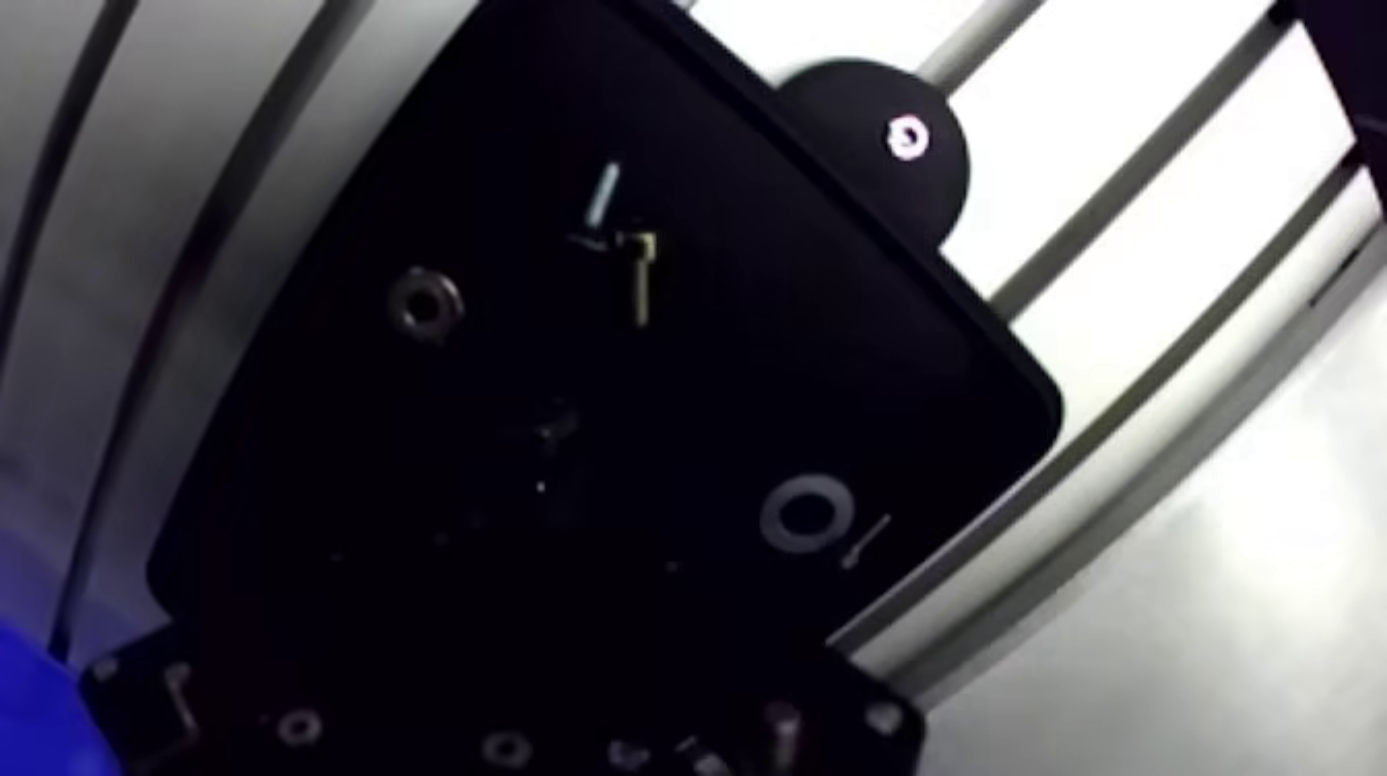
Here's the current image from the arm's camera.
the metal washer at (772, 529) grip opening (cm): 2.3
